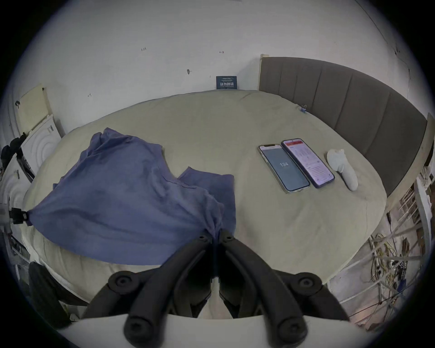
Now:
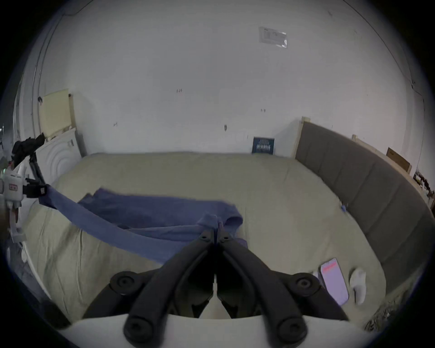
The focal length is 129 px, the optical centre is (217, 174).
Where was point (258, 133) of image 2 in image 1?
[220, 73]
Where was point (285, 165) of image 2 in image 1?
[247, 92]
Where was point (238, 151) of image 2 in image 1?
[203, 90]
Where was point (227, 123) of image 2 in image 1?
[190, 68]
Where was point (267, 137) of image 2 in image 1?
[229, 75]
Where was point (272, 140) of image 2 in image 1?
[235, 77]
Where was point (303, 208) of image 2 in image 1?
[259, 108]
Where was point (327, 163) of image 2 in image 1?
[284, 82]
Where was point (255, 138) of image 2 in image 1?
[217, 77]
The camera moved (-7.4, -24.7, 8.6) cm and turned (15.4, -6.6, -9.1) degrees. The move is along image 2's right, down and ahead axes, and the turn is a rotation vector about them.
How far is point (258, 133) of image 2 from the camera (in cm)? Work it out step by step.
Same point in image 1: (220, 73)
Lens distortion: too large to triangulate
Depth ≈ 92.6 cm
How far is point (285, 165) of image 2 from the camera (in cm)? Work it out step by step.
Same point in image 1: (247, 92)
Lens distortion: too large to triangulate
Depth ≈ 76.3 cm
